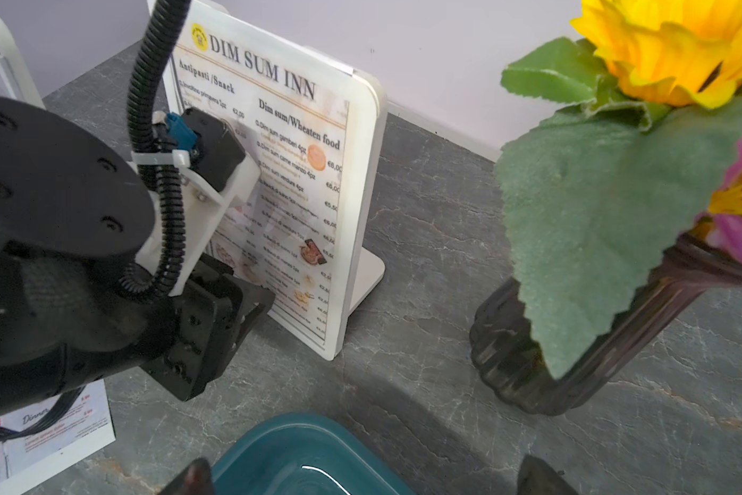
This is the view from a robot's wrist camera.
Q: Want the sunflower at pixel (678, 36) closer to the image centre? Push it from which side, left or right?
A: right
Q: If each half of the frame held a separate inventory, which half's inventory, left or right, would contain the sunflower at pixel (678, 36)?
A: right
